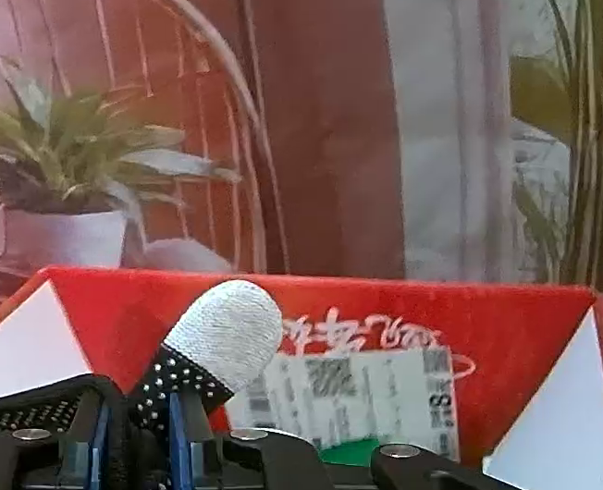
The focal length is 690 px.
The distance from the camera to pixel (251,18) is 54.2cm.
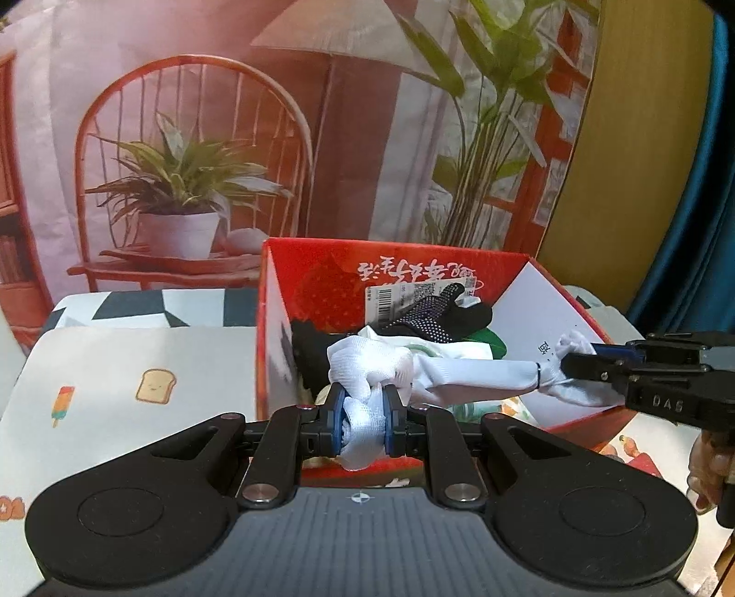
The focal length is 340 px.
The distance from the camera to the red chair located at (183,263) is 54.3cm.
